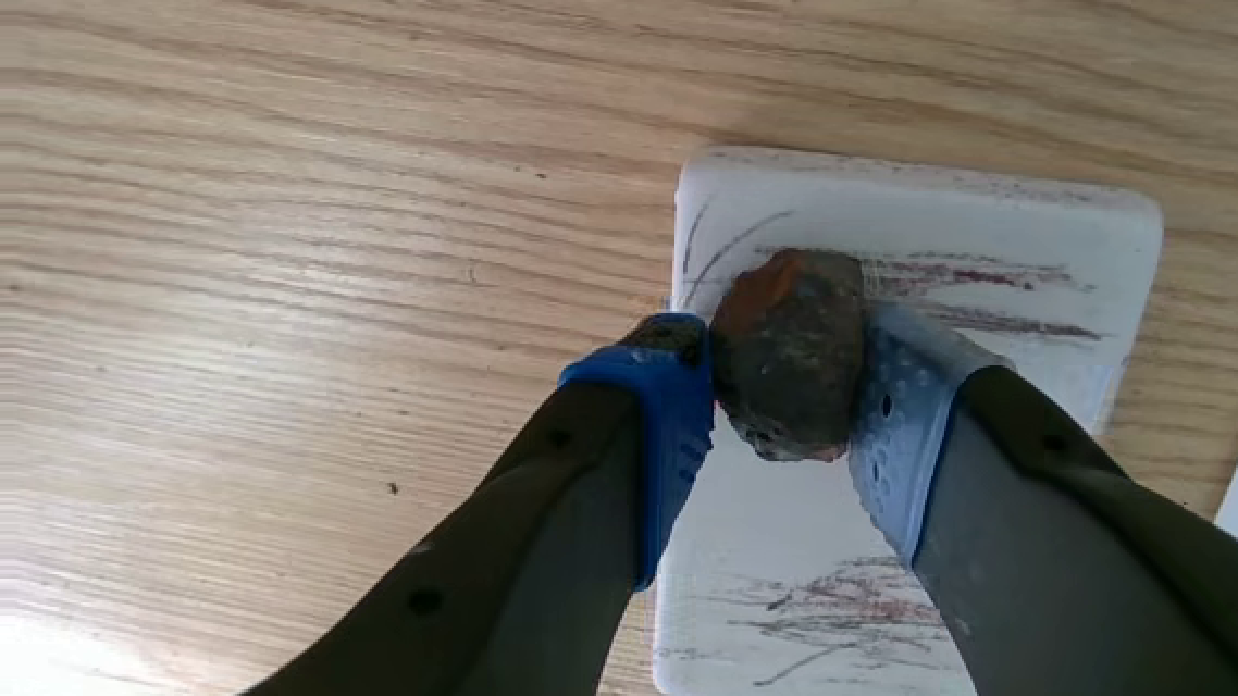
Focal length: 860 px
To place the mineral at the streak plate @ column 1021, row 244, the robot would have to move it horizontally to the right in the image.
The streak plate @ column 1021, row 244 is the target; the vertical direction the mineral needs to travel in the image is up.
